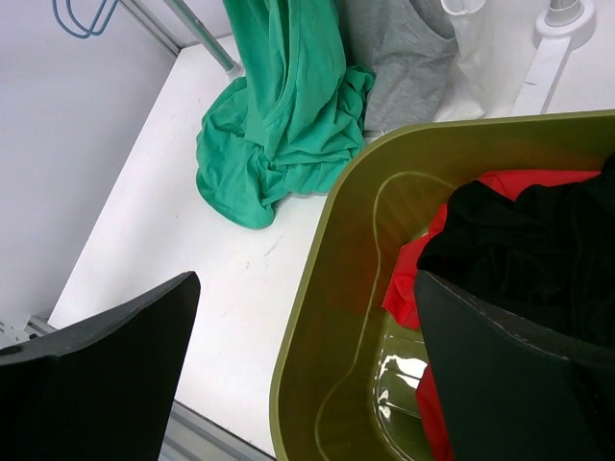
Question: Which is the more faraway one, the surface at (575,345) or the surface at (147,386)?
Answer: It's the surface at (147,386).

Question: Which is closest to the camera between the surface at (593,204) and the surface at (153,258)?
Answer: The surface at (593,204) sits closer.

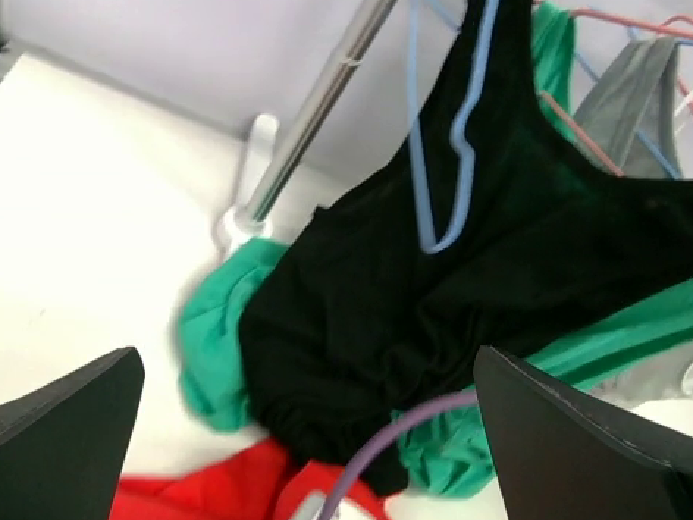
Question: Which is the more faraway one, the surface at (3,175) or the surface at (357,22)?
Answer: It's the surface at (3,175).

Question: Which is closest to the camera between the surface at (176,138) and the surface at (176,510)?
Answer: The surface at (176,510) sits closer.

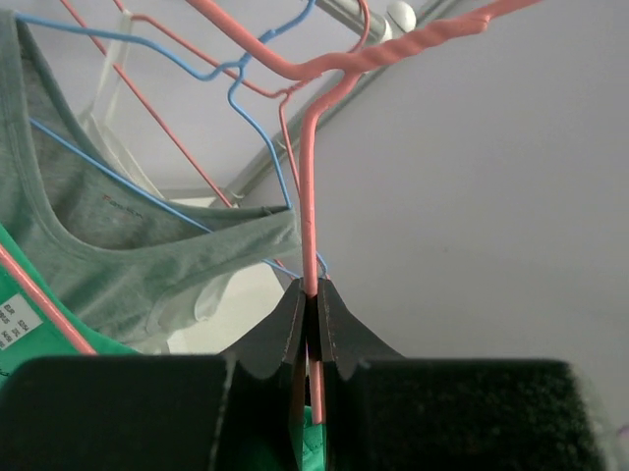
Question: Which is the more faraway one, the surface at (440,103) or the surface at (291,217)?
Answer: It's the surface at (440,103).

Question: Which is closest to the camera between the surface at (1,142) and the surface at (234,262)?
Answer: The surface at (1,142) sits closer.

